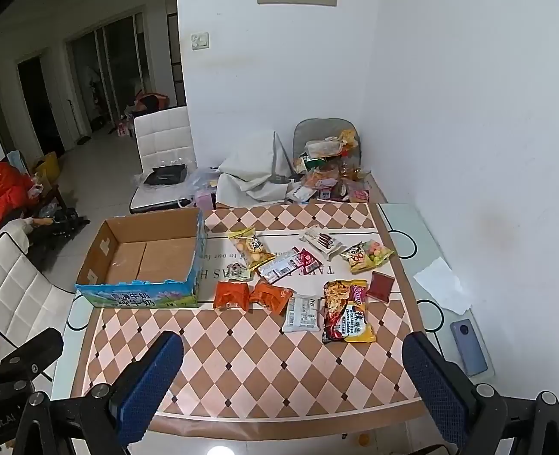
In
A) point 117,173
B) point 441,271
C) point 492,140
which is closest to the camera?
point 492,140

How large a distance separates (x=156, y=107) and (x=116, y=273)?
11.439 ft

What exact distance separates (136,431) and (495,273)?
0.712m

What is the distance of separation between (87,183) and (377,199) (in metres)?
2.950

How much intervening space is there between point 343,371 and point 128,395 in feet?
1.697

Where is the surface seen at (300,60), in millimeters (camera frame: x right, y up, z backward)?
(93, 851, -1147)

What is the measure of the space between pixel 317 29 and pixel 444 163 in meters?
0.908

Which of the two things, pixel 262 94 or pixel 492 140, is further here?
pixel 262 94

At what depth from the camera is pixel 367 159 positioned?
137.2 centimetres

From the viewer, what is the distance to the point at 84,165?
2.796 m

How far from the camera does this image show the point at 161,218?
2.316ft

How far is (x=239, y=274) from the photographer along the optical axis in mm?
644

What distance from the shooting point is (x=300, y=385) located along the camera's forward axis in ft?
1.512

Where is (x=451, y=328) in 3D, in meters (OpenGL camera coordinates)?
(0.436, -0.243, -0.533)

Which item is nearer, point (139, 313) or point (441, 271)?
point (139, 313)

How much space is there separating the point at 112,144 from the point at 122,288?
3.625 m

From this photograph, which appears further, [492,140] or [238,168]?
[238,168]

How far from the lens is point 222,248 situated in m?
0.739

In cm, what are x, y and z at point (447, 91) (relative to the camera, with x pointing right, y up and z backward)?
(48.7, 42.2, -59.7)

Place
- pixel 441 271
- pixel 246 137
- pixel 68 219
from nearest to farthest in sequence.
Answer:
pixel 441 271 < pixel 246 137 < pixel 68 219

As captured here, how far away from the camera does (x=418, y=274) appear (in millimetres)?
660

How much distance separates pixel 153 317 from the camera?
0.573 meters

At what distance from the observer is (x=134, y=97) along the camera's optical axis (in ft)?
11.555
